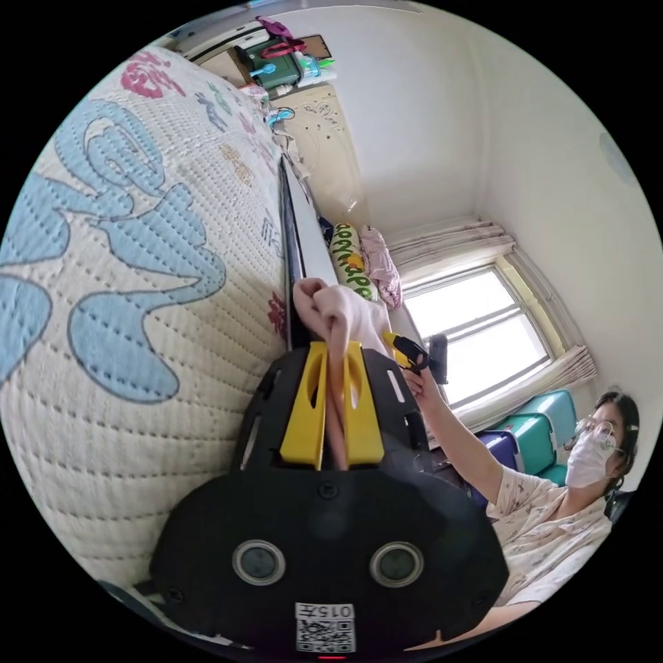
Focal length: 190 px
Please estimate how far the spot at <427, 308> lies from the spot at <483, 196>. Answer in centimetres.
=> Approx. 210.0 cm
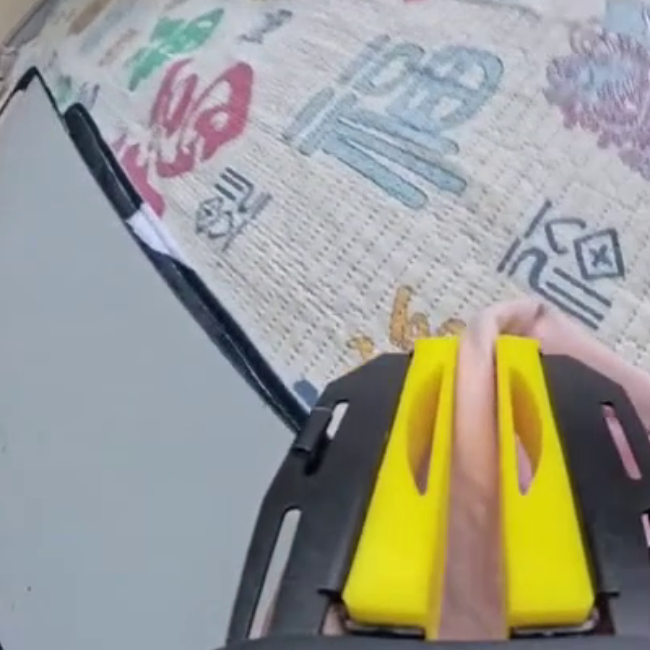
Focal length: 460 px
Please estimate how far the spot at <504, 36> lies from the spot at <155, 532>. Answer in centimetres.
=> Approx. 46.7 cm
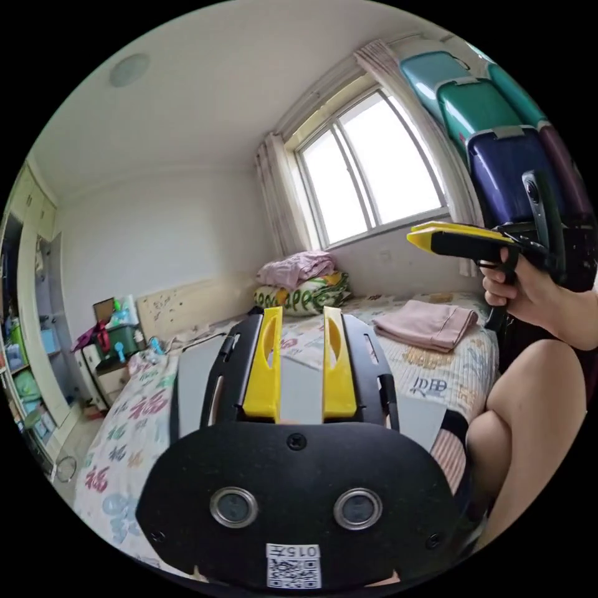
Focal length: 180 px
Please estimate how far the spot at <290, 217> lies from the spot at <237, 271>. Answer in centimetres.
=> Approx. 108.9 cm
